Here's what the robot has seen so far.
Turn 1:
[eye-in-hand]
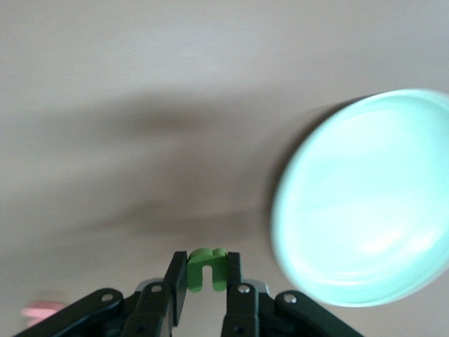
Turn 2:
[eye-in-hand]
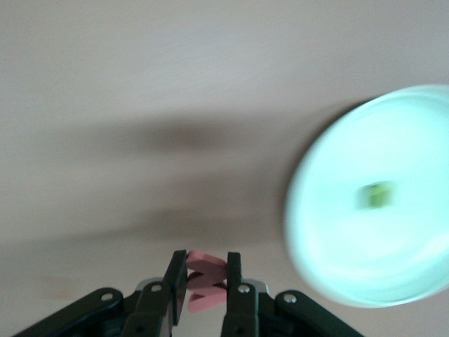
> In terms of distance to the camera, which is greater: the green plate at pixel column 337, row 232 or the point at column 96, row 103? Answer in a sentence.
Between the green plate at pixel column 337, row 232 and the point at column 96, row 103, the greater distance from the camera belongs to the green plate at pixel column 337, row 232.
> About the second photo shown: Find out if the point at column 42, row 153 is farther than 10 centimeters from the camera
yes
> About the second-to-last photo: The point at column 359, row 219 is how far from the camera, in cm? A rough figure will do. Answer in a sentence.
The depth of the point at column 359, row 219 is 25 centimeters.
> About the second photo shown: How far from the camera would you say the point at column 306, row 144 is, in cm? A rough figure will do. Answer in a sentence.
The point at column 306, row 144 has a depth from the camera of 24 centimeters.
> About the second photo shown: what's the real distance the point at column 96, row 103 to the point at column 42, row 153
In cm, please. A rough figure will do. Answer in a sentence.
From the point at column 96, row 103 to the point at column 42, row 153 it is 6 centimeters.
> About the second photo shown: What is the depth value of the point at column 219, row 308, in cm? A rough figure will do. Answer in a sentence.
The camera sees the point at column 219, row 308 at a depth of 27 centimeters.
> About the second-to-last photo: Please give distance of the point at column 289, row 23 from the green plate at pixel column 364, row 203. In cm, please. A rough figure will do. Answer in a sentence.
The segment joining the point at column 289, row 23 and the green plate at pixel column 364, row 203 has a length of 16 centimeters.
